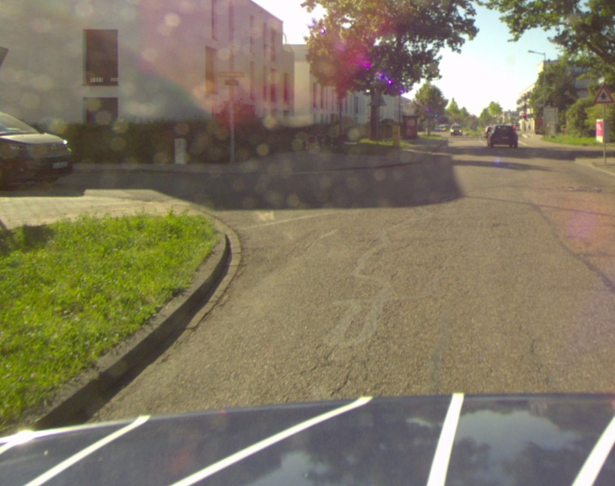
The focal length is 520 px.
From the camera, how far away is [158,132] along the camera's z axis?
20645 millimetres

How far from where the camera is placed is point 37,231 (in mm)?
9143

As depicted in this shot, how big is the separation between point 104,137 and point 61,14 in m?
6.92

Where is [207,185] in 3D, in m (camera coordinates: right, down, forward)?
(-2.41, -1.55, 14.94)

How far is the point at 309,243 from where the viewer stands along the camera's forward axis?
782 centimetres

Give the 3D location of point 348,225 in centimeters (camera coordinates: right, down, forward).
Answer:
(72, -27, 893)

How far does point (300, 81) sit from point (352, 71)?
73.0ft

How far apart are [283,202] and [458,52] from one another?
2412 centimetres

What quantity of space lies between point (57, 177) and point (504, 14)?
1888 centimetres

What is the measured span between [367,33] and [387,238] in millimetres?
28773

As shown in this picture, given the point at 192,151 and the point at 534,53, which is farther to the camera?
the point at 534,53

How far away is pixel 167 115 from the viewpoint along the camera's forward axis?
24.7m

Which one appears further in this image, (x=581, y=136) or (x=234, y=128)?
(x=581, y=136)

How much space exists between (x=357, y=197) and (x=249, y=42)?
2378cm

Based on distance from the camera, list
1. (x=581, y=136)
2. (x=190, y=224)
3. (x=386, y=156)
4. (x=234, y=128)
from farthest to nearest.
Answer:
(x=581, y=136)
(x=386, y=156)
(x=234, y=128)
(x=190, y=224)

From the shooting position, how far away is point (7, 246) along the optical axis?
8171 mm

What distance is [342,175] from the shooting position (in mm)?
16343

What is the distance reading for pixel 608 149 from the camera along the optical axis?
1201 inches

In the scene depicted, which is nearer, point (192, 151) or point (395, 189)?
point (395, 189)

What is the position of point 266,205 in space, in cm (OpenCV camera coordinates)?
(-70, -78, 1139)

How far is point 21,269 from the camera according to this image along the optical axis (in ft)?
22.9

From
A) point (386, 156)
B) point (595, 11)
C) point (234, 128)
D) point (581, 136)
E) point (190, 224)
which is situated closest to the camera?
point (190, 224)

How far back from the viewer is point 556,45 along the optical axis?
1891cm
